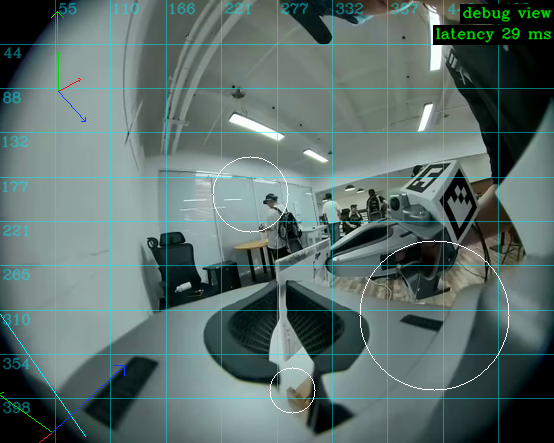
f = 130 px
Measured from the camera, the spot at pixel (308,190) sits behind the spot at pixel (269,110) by 2.57 m.
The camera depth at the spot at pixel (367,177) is 4.02 m.
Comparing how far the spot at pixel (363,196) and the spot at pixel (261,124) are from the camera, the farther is the spot at pixel (363,196).
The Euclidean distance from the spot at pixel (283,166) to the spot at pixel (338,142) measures 2.17 m.
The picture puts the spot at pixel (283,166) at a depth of 4.01 m.
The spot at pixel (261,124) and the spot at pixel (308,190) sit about 3.39 m from each other.
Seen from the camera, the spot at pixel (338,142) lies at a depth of 3.89 m.
